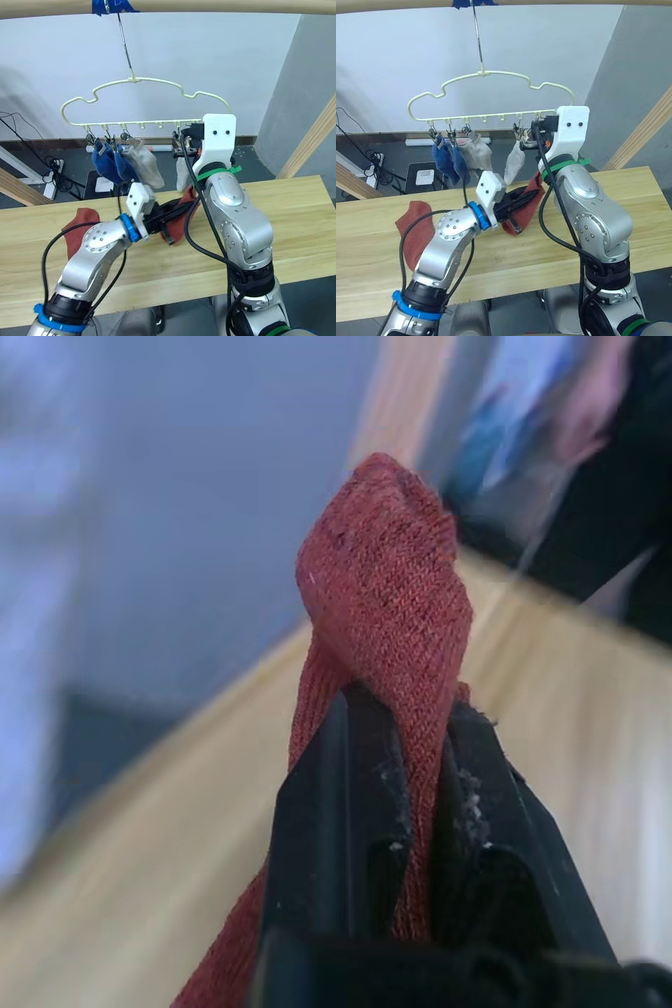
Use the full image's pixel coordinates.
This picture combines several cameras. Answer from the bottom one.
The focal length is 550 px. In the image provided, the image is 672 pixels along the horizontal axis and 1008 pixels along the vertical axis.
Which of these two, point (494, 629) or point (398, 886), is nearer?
point (398, 886)

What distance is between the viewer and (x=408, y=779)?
0.068 meters

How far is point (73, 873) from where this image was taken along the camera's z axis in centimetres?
24.8

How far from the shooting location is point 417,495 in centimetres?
9.4

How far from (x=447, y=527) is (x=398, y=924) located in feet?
0.196

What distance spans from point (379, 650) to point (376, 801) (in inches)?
0.88

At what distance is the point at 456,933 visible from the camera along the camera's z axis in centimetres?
6.3

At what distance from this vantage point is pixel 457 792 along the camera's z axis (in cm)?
6.6

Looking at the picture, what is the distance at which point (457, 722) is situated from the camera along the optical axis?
0.243 feet

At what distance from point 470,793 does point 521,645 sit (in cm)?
41.4

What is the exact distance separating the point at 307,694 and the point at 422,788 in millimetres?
34

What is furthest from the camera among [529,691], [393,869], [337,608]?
[529,691]

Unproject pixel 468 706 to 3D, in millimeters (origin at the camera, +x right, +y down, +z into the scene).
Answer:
(18, 5, 78)

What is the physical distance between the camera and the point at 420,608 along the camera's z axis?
0.260ft

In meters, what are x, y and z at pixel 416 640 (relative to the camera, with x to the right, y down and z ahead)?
(0.011, -0.004, 0.076)

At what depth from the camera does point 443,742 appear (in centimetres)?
7.1

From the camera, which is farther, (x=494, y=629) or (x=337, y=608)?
(x=494, y=629)
